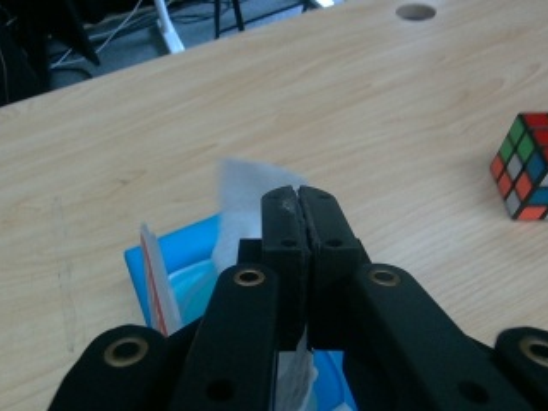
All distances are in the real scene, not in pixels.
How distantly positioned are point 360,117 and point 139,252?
0.827 feet

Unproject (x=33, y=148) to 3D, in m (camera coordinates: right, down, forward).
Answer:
(-0.255, -0.061, 0.382)

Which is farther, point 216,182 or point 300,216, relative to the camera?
point 216,182

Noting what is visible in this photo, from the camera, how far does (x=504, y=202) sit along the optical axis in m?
0.290

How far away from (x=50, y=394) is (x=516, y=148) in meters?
0.357

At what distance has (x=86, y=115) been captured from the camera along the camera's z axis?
40.9cm

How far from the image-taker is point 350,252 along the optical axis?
0.078m

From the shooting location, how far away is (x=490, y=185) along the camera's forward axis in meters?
0.302

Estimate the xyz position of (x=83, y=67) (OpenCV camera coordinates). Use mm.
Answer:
(-867, -626, 1649)

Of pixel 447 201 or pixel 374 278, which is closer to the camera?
pixel 374 278

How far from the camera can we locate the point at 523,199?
26.4cm

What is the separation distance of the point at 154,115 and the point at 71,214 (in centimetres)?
14.1

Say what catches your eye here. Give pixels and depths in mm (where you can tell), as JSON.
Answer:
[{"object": "wooden table", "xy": [154, 129], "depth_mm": 384}, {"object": "thin white tissue", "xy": [244, 206]}, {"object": "blue tissue pack", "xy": [180, 274], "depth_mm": 189}]

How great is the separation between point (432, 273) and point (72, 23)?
1529mm

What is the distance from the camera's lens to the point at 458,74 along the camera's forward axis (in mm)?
397

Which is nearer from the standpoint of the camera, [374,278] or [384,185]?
[374,278]

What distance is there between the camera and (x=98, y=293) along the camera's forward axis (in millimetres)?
269

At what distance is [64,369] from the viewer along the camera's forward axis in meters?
0.237
